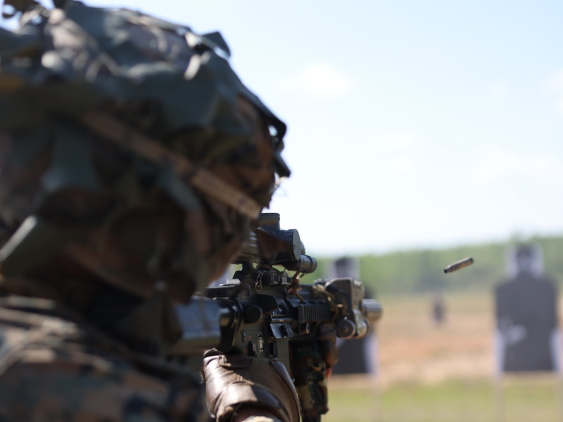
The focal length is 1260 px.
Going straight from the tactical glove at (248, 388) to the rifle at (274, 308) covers 0.3 meters.
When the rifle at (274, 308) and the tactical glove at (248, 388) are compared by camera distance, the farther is the rifle.
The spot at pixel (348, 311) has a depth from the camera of 2.0 meters.
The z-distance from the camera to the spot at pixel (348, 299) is 2.0 meters.
